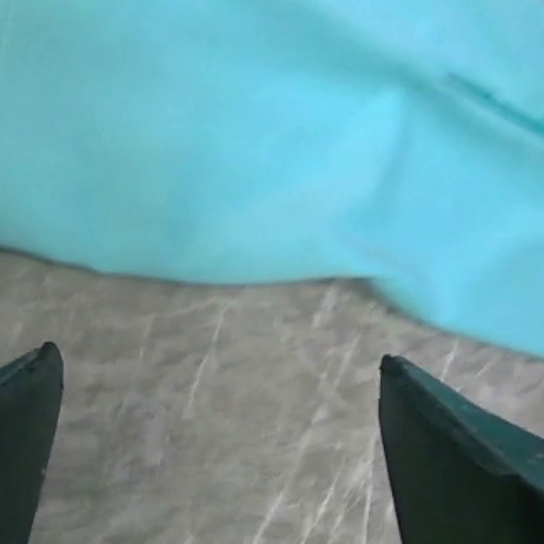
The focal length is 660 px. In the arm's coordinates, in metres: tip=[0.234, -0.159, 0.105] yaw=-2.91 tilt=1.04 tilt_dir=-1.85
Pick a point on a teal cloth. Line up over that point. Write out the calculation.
Teal cloth: at (189, 84)
Going straight down, the gripper lands at: (43, 332)
Gap right in the picture ≈ 0.054 m
Gap up in the picture ≈ 0.093 m
Picture right, in the arm's axes = (cos(yaw), sin(yaw)) = (cos(-2.91), sin(-2.91)) = (-0.973, -0.230)
Picture up, in the arm's axes = (-sin(yaw), cos(yaw)) = (0.230, -0.973)
Move = gap right × picture right + gap up × picture up = 0.054 × (-0.973, -0.230) + 0.093 × (0.230, -0.973) = (-0.031, -0.103) m
New position = tip + move = (0.234, -0.159) + (-0.031, -0.103) = (0.203, -0.262) m
Distance to move = √((-0.031)² + (-0.103)²) = 0.108 m
Lined up already (within 0.02 m)? 0.108 ≥ 0.02, so no
